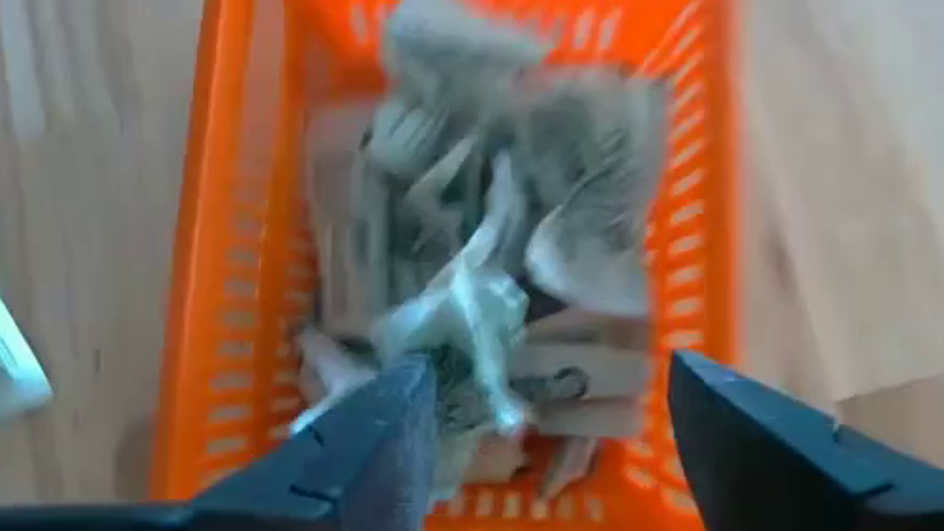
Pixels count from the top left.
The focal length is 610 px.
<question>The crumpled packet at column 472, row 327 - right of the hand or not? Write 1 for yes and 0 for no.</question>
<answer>0</answer>
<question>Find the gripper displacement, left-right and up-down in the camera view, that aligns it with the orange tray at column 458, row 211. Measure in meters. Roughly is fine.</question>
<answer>Needs 0.02 meters to the left and 0.02 meters up to point at the orange tray at column 458, row 211.</answer>
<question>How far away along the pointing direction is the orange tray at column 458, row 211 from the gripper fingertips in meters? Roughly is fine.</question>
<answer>0.05 meters from the fingertips.</answer>
